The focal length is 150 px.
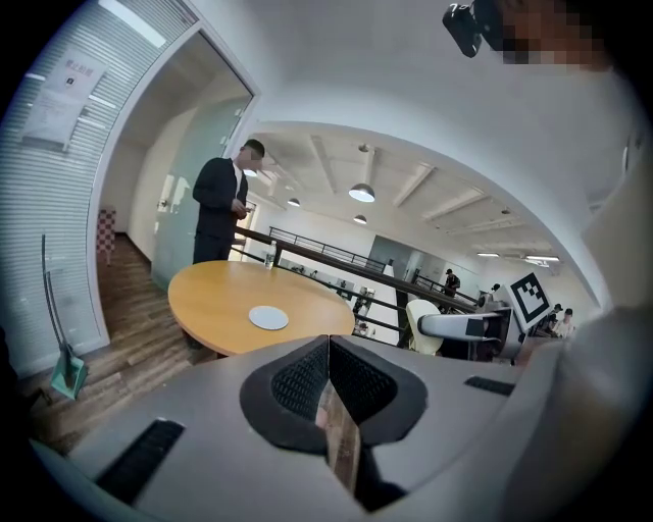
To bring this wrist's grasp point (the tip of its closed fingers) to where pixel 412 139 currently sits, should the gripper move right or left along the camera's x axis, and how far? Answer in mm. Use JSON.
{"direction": "right", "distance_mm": 724}

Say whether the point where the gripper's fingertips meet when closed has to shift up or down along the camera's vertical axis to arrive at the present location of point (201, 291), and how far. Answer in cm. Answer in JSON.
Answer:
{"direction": "down", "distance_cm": 8.4}

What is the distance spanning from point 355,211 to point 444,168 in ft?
17.997

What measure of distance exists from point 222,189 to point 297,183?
5700 mm

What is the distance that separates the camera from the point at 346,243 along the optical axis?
6.754 metres

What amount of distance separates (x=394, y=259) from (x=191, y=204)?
703.5 centimetres

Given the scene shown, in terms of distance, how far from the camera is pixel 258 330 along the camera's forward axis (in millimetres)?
469

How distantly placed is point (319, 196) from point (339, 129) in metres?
5.709

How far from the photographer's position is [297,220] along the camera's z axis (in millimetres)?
6952

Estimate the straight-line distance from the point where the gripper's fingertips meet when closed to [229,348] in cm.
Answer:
41.9

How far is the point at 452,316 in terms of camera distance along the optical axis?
145 mm

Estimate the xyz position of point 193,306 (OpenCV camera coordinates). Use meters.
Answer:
(-0.485, 0.171, 0.443)

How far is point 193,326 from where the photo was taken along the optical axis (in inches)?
14.14

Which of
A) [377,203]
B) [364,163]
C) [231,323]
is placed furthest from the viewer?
[377,203]

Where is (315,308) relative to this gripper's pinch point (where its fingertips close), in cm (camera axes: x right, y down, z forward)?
(-6.7, 20.3, 67.1)

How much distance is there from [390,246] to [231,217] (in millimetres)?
6590

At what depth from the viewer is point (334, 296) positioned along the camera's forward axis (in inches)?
41.41

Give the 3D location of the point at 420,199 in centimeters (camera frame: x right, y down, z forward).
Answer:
(336.9, -216.9, 484.1)

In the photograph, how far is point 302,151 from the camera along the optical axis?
12.990ft

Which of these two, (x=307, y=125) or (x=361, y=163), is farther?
(x=361, y=163)

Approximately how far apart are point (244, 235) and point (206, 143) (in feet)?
3.555

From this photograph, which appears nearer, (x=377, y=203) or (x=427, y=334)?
(x=427, y=334)

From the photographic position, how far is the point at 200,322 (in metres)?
0.389

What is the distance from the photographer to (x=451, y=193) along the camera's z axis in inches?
144.67

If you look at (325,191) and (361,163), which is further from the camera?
(325,191)

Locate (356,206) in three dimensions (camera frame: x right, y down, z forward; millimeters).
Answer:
(1285, -2322, 6463)

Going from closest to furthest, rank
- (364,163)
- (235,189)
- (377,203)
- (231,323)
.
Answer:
(231,323)
(235,189)
(364,163)
(377,203)
